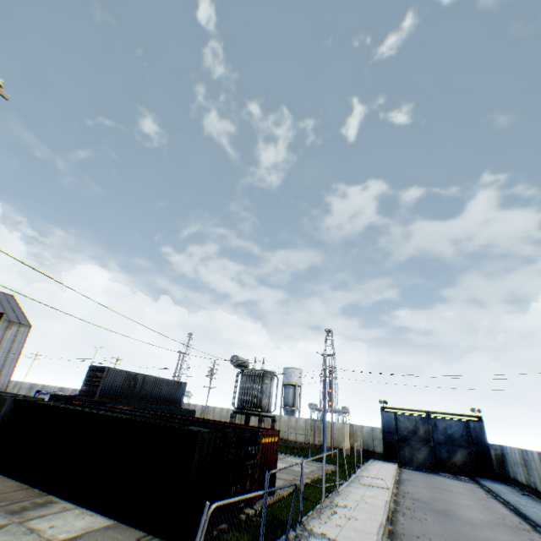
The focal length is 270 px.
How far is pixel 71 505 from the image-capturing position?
1002 cm

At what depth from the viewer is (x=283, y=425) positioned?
36.9 meters

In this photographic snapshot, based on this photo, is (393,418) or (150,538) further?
(393,418)

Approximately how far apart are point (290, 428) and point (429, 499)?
20.6 meters

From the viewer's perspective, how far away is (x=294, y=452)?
30672 mm

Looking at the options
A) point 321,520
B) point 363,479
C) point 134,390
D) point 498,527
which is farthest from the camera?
point 134,390

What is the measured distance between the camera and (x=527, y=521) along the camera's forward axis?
1605 centimetres

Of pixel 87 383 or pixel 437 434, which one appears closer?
pixel 87 383

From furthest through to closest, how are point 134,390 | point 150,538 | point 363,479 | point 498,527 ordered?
point 134,390
point 363,479
point 498,527
point 150,538

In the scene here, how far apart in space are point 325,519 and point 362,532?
5.38ft

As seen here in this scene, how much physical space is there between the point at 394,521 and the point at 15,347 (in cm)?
5034

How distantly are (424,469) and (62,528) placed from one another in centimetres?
3711

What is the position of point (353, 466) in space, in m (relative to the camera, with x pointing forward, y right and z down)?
(26.66, 8.21, 19.28)

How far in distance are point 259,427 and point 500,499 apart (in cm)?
2083

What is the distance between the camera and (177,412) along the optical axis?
30.7 meters

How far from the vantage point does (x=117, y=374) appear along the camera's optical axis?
89.5 ft

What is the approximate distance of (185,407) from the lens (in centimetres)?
4409

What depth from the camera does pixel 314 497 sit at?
1455 cm

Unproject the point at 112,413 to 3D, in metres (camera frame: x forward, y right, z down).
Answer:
(13.77, -8.07, 7.30)

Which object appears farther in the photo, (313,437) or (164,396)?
(313,437)

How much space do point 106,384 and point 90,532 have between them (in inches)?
821

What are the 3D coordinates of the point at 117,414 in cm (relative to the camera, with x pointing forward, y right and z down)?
(1370, -777, 730)

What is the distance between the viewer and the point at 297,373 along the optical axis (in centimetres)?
5741
